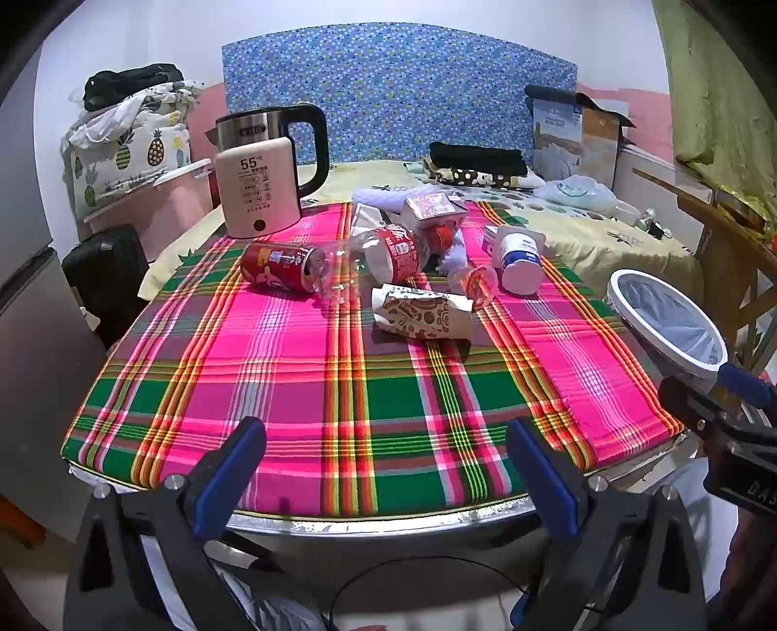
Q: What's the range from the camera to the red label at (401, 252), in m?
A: 0.268 m
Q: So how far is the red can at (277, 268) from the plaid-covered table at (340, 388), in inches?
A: 5.8 in
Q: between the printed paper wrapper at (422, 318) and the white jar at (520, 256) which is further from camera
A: the white jar
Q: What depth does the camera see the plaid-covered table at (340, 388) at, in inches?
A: 8.0 in
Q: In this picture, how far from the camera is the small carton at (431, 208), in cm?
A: 29.9 cm
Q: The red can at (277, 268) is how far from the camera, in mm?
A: 276 mm
